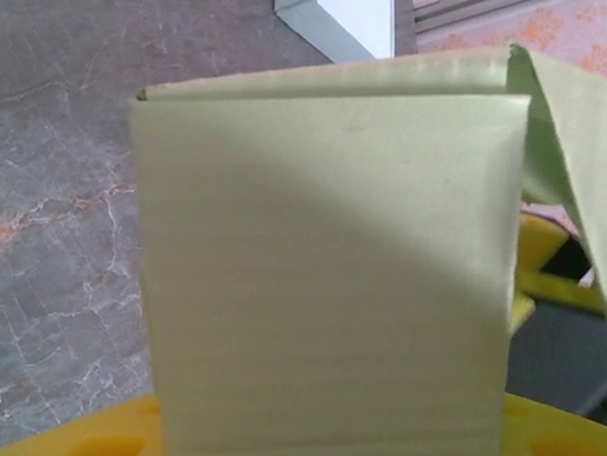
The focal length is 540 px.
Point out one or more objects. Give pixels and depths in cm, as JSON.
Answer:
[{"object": "green wall", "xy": [327, 290], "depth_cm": 5.9}]

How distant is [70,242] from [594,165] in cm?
27.7

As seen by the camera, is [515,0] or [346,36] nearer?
[346,36]

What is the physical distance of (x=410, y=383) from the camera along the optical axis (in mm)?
62

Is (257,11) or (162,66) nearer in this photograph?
(162,66)

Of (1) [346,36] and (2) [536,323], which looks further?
(1) [346,36]

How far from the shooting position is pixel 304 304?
0.195ft

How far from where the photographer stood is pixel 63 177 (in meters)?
0.286

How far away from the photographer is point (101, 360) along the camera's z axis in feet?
0.968

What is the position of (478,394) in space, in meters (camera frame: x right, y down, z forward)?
(0.020, 0.019, 0.062)

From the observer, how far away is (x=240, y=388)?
6.2 centimetres

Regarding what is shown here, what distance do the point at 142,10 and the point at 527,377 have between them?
12.22 inches

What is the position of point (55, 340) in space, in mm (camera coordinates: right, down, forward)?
(-125, 57, 275)

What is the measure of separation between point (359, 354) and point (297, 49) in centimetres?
45.7

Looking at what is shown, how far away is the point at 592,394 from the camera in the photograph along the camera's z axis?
14.5 cm

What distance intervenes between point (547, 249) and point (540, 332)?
0.263 feet

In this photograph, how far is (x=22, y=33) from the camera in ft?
0.899

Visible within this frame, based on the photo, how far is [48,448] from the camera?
0.070m
